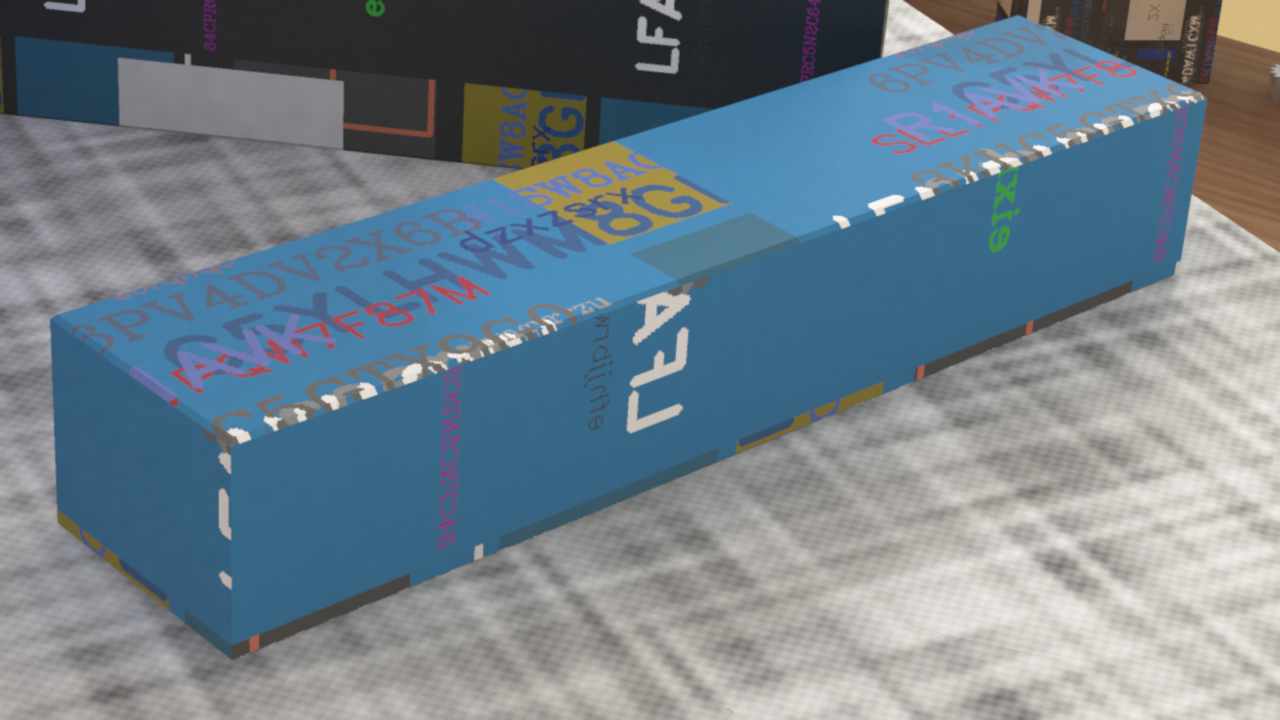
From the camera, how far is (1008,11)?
188.3cm

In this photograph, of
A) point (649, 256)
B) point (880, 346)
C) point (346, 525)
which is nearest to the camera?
point (346, 525)

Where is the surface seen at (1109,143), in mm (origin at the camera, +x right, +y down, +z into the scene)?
(80, -37, 514)

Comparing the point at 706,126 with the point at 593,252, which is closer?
the point at 593,252

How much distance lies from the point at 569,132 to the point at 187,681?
0.178 m

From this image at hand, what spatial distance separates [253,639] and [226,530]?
0.063ft

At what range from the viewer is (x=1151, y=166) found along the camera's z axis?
525 mm

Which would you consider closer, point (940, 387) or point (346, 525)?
point (346, 525)

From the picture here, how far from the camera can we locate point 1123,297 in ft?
1.760

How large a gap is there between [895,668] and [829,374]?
0.234 ft

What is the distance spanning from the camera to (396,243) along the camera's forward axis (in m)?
0.457

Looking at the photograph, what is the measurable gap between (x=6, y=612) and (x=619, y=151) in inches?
5.07

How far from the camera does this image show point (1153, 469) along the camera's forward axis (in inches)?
19.02

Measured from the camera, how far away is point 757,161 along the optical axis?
0.492 metres

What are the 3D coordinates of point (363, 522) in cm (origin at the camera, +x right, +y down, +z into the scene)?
(-3.9, 2.3, 42.6)

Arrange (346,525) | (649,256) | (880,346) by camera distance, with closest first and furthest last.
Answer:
(346,525)
(649,256)
(880,346)

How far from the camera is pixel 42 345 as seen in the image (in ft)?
1.630

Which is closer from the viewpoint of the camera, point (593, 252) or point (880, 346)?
point (593, 252)

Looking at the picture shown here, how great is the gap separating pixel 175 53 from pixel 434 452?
163 millimetres

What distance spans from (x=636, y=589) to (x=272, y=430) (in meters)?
0.066

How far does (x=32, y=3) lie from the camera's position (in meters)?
0.564

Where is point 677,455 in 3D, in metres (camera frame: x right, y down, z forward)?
(0.006, 0.015, 0.468)

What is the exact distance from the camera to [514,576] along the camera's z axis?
444 mm
